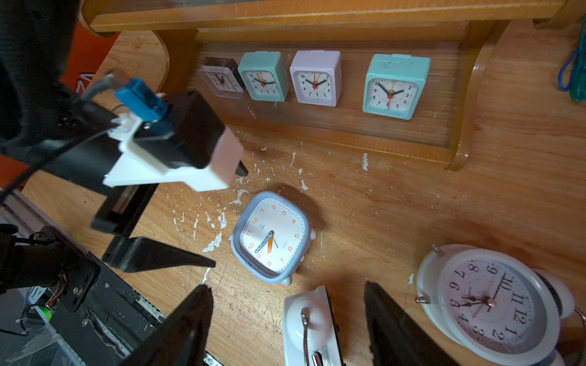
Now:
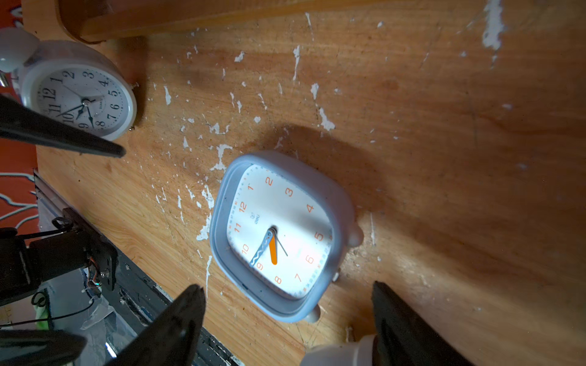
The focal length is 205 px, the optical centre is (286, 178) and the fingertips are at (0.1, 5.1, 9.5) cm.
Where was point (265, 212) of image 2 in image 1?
[268, 223]
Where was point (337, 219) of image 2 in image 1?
[308, 226]
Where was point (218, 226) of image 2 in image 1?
[239, 229]
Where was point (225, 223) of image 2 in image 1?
[241, 230]
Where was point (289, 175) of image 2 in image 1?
[287, 203]
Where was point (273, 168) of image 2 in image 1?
[279, 199]
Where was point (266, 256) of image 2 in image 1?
[264, 248]
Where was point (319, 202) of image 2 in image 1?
[300, 217]
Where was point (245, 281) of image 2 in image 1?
[250, 262]
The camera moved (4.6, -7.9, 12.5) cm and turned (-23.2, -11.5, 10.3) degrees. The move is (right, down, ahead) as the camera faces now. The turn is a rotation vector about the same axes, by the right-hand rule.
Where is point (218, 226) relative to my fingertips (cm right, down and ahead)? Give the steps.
Match in image 1: (239, 229)
Lens distortion: small
Without the rotation = (239, 229) rotated by (23.2, 11.5, -10.3) degrees = (284, 148)
Parallax in y = 148 − 226 = -78 px
Pixels from centre = 148 − 178 = -30 px
Depth = (focal length × move down − pixels from centre × move ahead) / parallax = (205 × (-7.9) − (-30) × 12.5) / (-78) = (-1619.5 − (-375)) / (-78) = -1244.5 / (-78) = 16.0 cm
Right of the camera ≈ -5.3 cm
Down from the camera ≈ 3.5 cm
From the fingertips = (right, down, depth) − fingertips = (-5.3, 3.5, 16.0) − (0.1, 5.1, 9.5) = (-5.4, -1.6, 6.5) cm
Between the fingers? no
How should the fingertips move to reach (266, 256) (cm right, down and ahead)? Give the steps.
Match in image 1: (264, 248)
Lens distortion: small
Without the rotation = (264, 248) rotated by (23.2, 11.5, -10.3) degrees = (311, 162)
Parallax in y = 162 − 256 = -94 px
Pixels from centre = 162 − 178 = -16 px
Depth = (focal length × move down − pixels from centre × move ahead) / parallax = (205 × (-7.9) − (-16) × 12.5) / (-94) = (-1619.5 − (-200)) / (-94) = -1419.5 / (-94) = 15.1 cm
Right of the camera ≈ -1.5 cm
Down from the camera ≈ 5.3 cm
From the fingertips = (right, down, depth) − fingertips = (-1.5, 5.3, 15.1) − (0.1, 5.1, 9.5) = (-1.6, 0.2, 5.6) cm
Between the fingers? no
